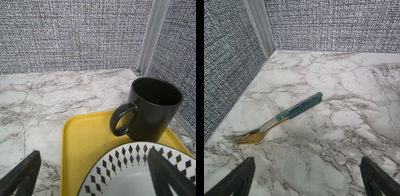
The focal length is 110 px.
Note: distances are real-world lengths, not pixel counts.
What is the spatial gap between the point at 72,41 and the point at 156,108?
36.9cm

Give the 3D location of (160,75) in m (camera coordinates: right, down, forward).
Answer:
(0.235, -0.080, 0.422)

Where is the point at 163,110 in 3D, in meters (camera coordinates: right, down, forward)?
(0.097, 0.017, 0.167)

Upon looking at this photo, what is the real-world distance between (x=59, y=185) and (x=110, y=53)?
42.5cm

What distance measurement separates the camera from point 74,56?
0.437 meters

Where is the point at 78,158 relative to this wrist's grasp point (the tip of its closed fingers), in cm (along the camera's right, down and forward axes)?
(-3.3, 5.1, 9.9)

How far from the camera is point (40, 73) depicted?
438mm

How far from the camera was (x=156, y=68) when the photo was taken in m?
0.442

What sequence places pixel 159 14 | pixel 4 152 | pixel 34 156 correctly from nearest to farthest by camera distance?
pixel 34 156
pixel 4 152
pixel 159 14

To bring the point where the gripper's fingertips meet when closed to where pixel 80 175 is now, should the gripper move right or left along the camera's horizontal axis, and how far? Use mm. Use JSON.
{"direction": "left", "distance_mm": 25}

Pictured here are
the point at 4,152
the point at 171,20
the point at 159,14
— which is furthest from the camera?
the point at 159,14

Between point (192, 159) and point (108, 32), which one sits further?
point (108, 32)

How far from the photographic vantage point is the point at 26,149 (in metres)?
0.206

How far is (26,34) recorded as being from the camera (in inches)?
14.60

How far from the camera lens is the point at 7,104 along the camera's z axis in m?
0.293

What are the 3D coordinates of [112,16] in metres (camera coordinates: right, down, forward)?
(0.051, -0.267, 0.382)

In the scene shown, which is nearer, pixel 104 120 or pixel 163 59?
pixel 104 120

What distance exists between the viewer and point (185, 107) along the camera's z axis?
334mm

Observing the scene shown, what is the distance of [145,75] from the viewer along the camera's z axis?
0.489m

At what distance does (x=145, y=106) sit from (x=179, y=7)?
34.7 centimetres

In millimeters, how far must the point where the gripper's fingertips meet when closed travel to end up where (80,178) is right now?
106

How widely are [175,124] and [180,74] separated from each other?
15.7 centimetres

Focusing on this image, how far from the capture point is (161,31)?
40.0cm

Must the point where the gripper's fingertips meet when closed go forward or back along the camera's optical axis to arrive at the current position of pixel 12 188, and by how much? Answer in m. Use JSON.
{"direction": "back", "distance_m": 0.032}

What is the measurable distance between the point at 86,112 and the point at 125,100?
12.6cm

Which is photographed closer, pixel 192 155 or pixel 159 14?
pixel 192 155

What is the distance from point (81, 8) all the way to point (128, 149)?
409mm
